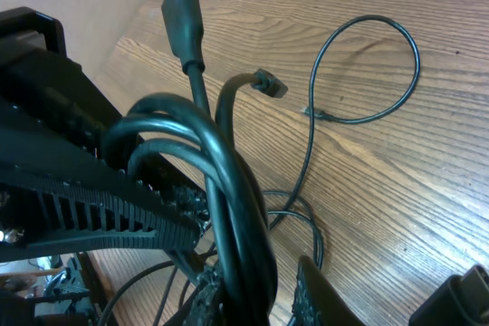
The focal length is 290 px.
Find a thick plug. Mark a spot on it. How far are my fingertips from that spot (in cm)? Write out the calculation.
Where the fingertips would meet: pixel (272, 269), depth ~ 9.5 cm
Thick plug: pixel (189, 17), depth ~ 8.6 cm
Forward = object depth - fingertip depth = 8.6 - 9.5 = -0.9 cm
Right of the fingertips ~ -2.4 cm
Down from the fingertips ~ -7.7 cm
Distance = sqrt(forward**2 + right**2 + down**2) = sqrt((-0.9)**2 + (-2.4)**2 + (-7.7)**2) = 8.1 cm
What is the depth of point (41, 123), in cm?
8.6
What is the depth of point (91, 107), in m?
0.098
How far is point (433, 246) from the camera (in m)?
0.239
